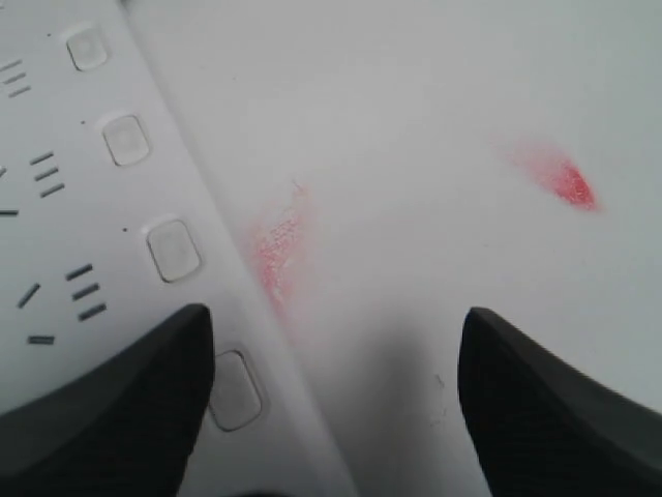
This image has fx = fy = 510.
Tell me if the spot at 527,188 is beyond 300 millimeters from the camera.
no

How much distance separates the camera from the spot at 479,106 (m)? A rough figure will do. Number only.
0.19

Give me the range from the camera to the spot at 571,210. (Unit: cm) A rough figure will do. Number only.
17

